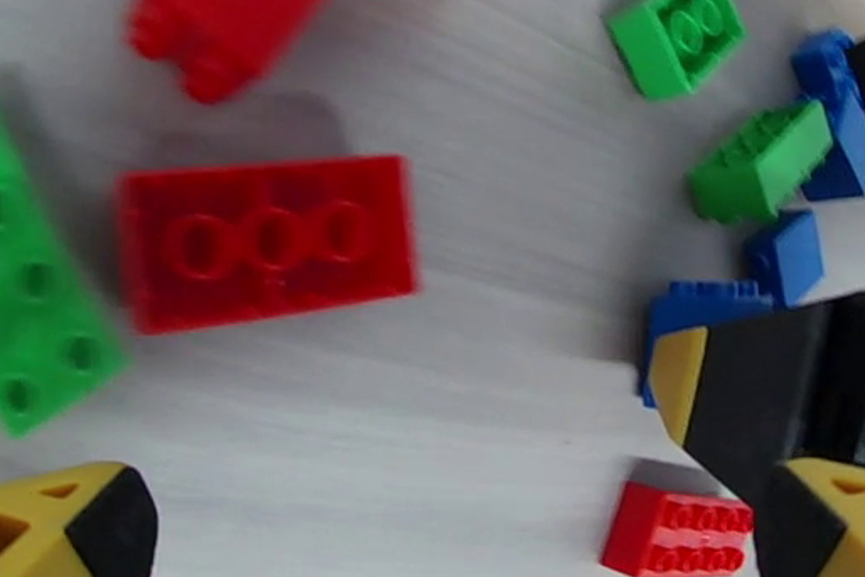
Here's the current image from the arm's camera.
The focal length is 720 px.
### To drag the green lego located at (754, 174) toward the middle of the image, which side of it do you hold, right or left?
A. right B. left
B.

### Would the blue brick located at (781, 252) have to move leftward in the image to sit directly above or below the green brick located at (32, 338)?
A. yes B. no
A.

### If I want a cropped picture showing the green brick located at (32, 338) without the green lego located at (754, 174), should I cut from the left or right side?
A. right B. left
A.

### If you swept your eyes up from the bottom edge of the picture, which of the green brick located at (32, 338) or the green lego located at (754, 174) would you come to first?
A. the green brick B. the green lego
A.

